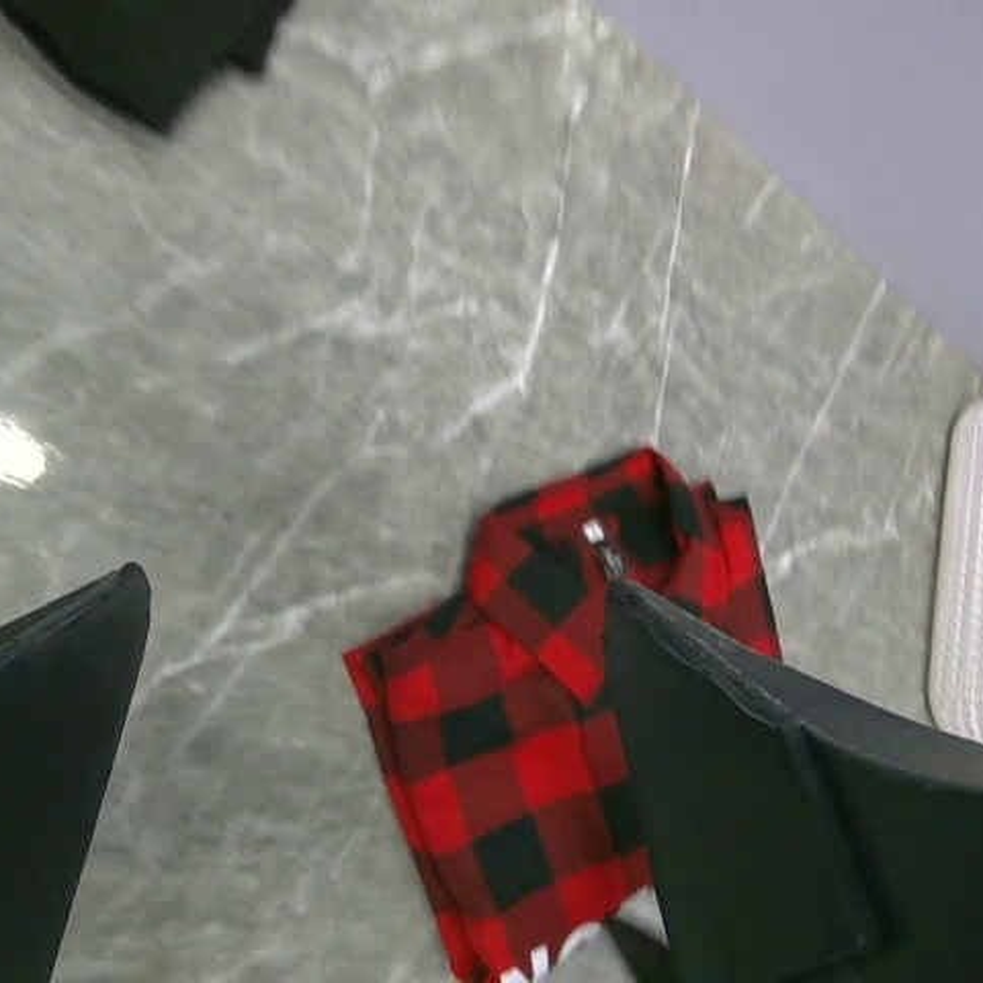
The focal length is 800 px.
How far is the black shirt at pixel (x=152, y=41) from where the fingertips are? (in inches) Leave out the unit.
12.2
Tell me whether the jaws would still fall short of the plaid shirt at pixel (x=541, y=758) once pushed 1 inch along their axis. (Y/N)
Y.
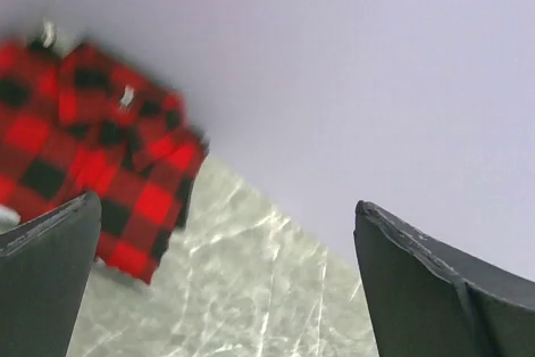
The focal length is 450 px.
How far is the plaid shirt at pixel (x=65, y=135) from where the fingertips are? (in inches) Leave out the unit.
15.6
